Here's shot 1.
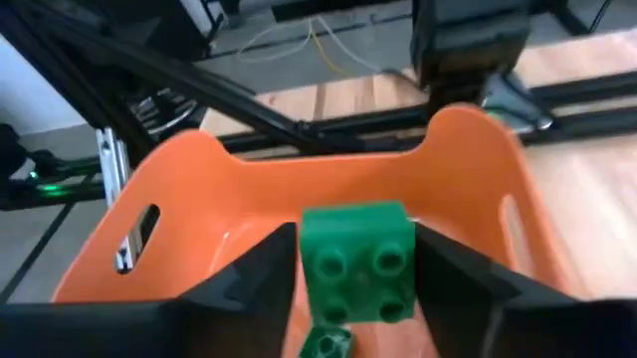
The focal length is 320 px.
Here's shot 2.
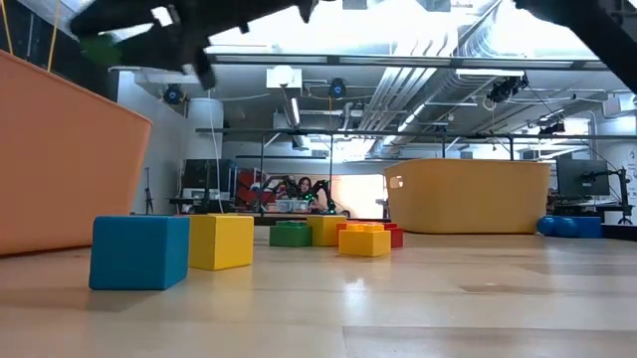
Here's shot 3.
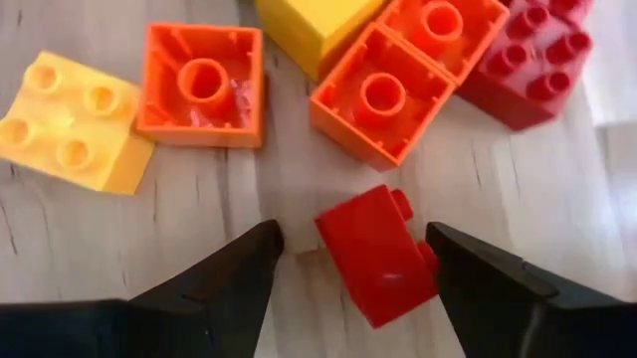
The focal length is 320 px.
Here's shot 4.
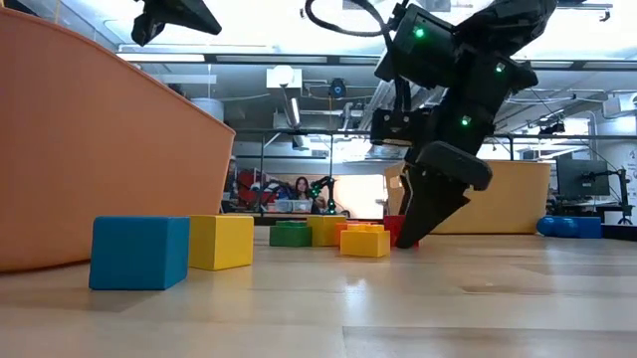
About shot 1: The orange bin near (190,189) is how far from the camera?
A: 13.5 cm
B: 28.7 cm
B
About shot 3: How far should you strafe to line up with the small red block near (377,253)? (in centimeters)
Right 0.3 cm.
